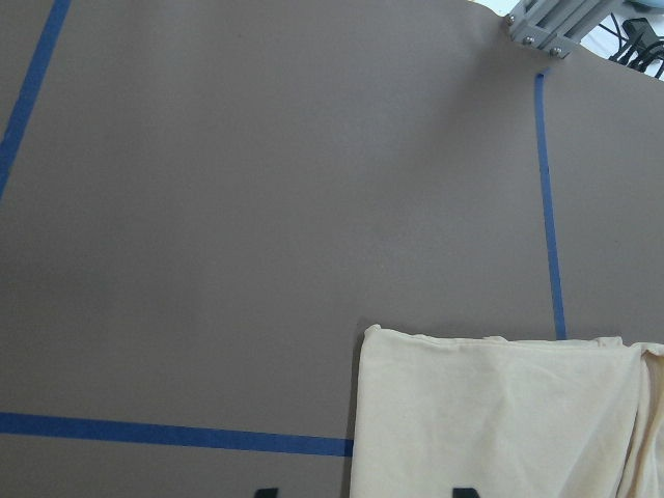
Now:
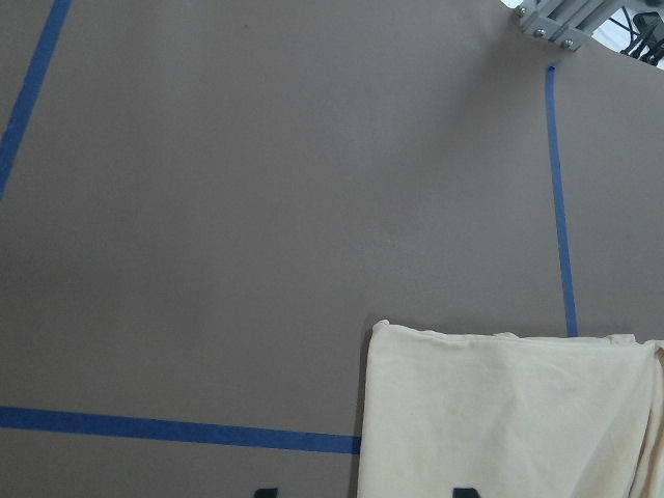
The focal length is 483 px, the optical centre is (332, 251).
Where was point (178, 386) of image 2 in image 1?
[174, 391]
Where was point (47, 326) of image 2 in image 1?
[44, 333]
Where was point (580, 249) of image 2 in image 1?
[568, 253]
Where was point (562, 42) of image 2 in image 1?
[551, 49]
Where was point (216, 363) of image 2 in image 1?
[211, 368]
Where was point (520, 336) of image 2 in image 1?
[509, 339]
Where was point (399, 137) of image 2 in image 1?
[391, 144]
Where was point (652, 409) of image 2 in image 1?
[638, 410]
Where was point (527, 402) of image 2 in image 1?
[516, 404]
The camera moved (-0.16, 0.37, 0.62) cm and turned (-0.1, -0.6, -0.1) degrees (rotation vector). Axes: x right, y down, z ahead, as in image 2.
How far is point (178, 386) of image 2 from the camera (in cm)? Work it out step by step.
Match in image 1: (174, 391)
Lens distortion: small
With the camera's turn undone = (174, 391) rotated by (0.1, 0.6, 0.1) degrees = (179, 389)
Shift in y = 389 − 386 = 3 px, too small to triangulate
Depth ≈ 26.8 cm
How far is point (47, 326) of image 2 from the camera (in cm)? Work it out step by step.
Match in image 1: (44, 333)
Lens distortion: small
With the camera's turn undone = (44, 333) rotated by (0.1, 0.6, 0.1) degrees = (51, 331)
Shift in y = 331 − 326 = 5 px, too small to triangulate
Depth ≈ 25.7 cm
